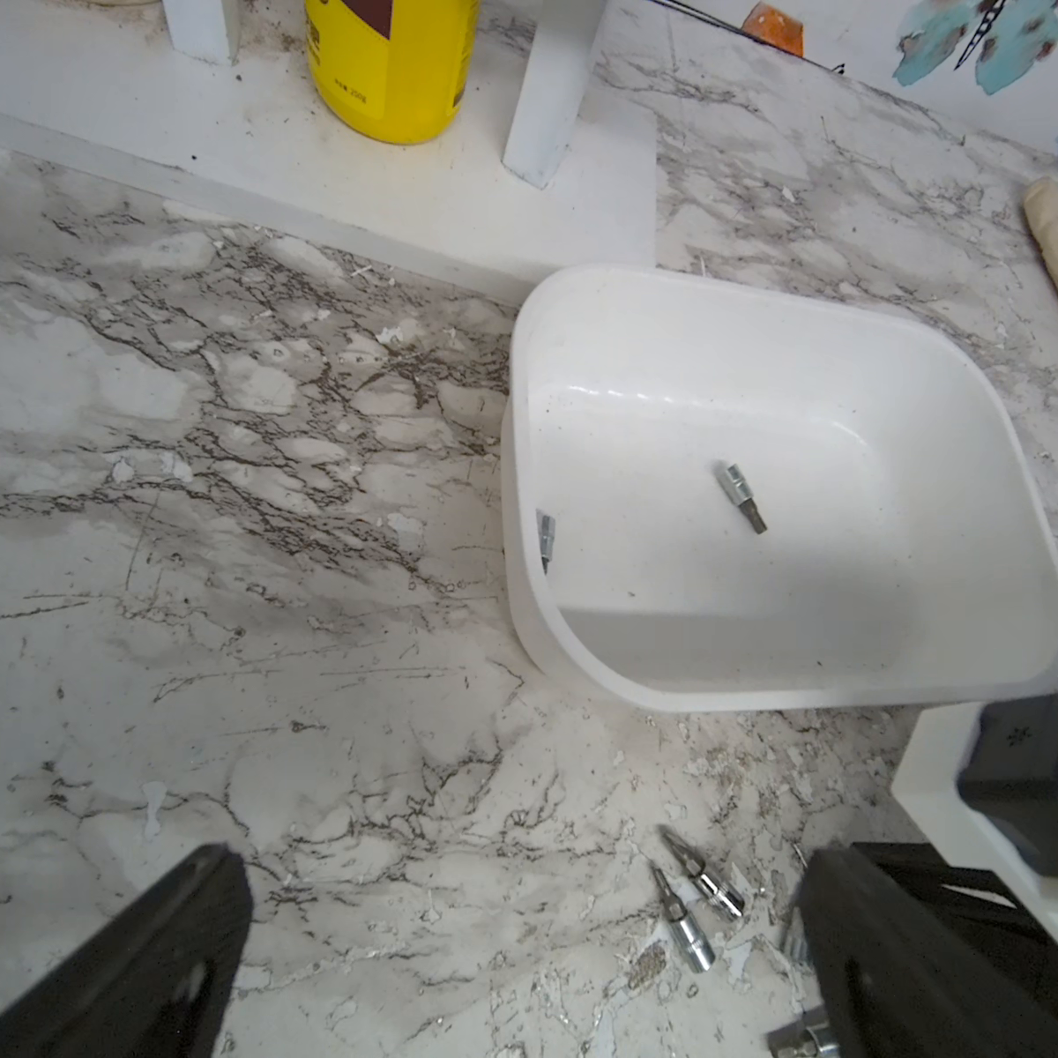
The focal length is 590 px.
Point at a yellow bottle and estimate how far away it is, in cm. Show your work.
Position in the image: (387, 49)
Endpoints: (311, 71), (467, 71)
Size in the image = 467 − 311 = 156 px
Real size ≈ 6.9 cm
Distance from the camera = focal length × real size / size in the image = 590 × 6.9 / 156 = 26.1 cm
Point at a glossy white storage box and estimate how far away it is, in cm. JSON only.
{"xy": [893, 597], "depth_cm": 30.5}
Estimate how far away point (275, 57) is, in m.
0.282
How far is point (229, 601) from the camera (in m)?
0.216
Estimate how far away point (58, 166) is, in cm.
24.9
